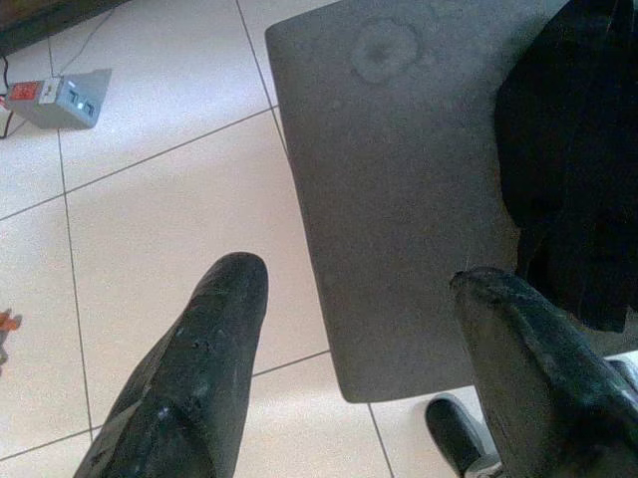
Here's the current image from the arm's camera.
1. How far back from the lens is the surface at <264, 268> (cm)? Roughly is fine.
10
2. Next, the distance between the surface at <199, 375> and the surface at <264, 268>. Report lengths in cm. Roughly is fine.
5
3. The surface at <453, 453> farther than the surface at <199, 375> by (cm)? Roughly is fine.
62
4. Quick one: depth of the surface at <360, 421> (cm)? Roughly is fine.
76
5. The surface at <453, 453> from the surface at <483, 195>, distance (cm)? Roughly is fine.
49
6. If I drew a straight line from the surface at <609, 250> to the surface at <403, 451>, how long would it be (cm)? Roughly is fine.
55
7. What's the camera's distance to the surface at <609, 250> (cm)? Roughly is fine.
33
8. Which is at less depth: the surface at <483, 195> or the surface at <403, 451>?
surface at <483, 195>
